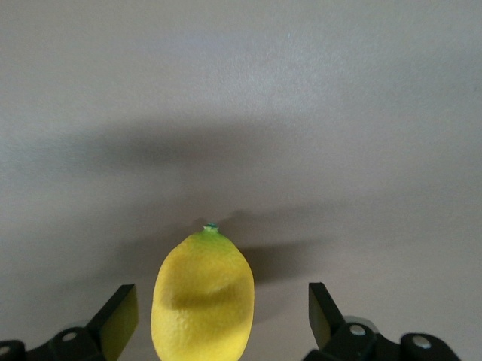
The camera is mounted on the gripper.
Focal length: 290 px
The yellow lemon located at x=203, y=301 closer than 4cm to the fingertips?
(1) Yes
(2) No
1

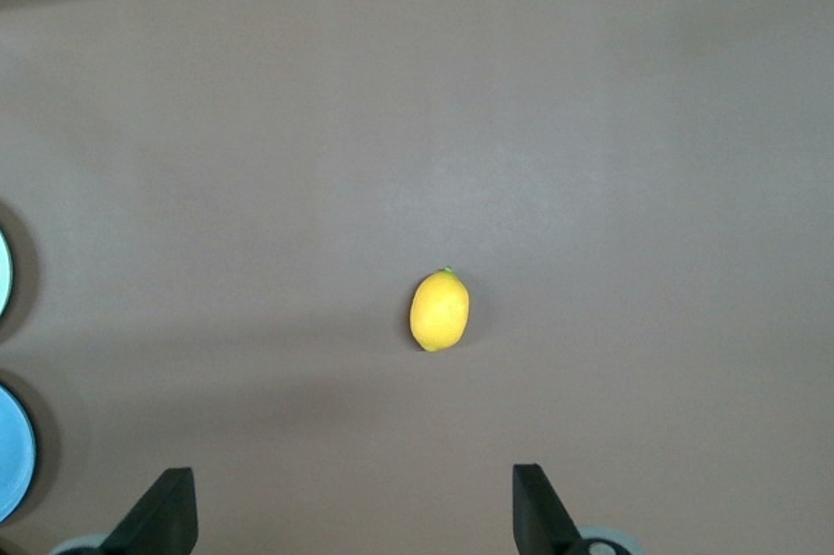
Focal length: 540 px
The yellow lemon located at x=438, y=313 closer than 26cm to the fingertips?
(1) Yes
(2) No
2

